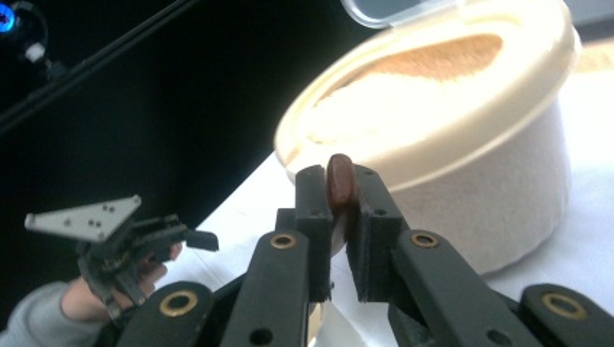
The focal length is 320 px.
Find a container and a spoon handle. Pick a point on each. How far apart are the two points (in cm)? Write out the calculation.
Container: at (464, 145), depth ≈ 14.4 cm
Spoon handle: at (338, 181), depth ≈ 9.4 cm
Gap across the image ≈ 6.5 cm
Depth gap = 14.4 − 9.4 = 5.0 cm
Total distance = √(gap across the image² + depth gap²) = √(6.5² + 5.0²) = 8.2 cm
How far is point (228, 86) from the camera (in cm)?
123.7
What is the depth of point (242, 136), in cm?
129.5
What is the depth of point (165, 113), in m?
1.119
